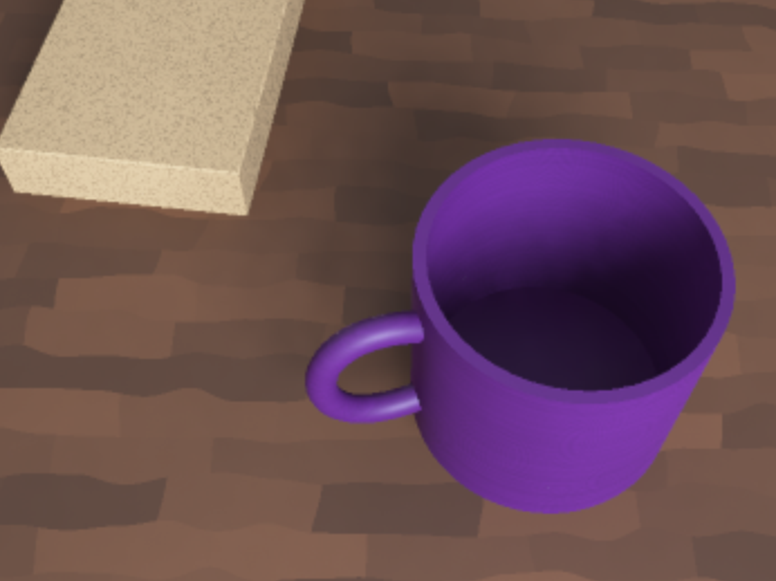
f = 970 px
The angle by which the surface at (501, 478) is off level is 90°.
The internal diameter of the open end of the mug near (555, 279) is 0.09m.
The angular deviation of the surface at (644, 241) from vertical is 0°.
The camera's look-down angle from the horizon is 56°.
